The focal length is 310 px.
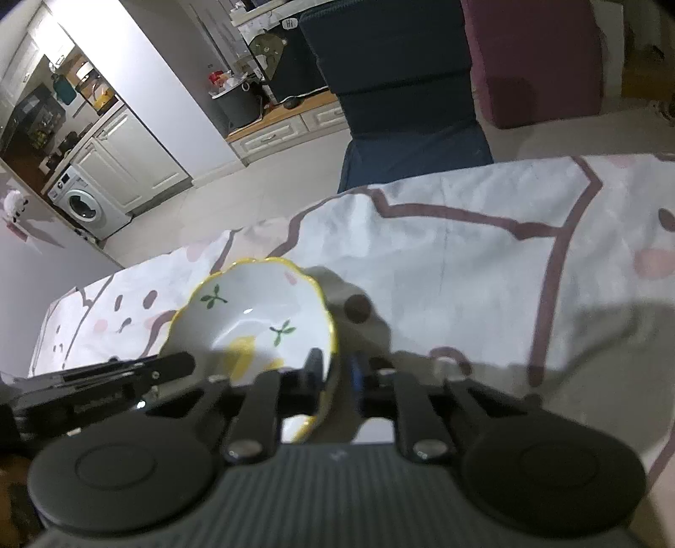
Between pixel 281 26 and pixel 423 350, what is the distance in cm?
175.1

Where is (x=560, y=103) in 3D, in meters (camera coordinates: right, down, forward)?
(1.176, -0.965, 1.128)

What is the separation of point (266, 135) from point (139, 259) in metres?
1.239

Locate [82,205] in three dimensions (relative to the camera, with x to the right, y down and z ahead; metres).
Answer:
(-2.355, -0.748, 2.111)

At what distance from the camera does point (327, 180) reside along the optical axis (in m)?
1.514

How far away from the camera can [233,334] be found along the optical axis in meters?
0.214

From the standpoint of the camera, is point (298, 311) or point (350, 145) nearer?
point (298, 311)

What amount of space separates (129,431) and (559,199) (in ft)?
0.953

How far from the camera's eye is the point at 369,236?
255 millimetres

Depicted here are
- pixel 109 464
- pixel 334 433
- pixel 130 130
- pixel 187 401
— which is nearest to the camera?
pixel 109 464

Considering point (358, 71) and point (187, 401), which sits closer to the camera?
point (187, 401)

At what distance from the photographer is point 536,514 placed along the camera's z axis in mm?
33

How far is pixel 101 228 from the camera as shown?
2.362 meters

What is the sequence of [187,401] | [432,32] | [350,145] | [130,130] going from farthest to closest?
[130,130] → [350,145] → [432,32] → [187,401]

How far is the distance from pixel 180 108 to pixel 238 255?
5.901 feet

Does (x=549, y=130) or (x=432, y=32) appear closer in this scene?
(x=432, y=32)

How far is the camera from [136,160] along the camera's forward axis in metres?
1.819

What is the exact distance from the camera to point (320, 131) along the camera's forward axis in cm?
172.2

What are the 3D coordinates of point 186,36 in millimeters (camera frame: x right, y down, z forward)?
(-951, -1569, 1317)

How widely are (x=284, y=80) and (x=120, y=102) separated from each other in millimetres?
1095

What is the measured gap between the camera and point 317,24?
54.5 centimetres

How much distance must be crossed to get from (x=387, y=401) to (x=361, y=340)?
0.409 ft

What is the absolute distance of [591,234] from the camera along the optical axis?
0.178 meters
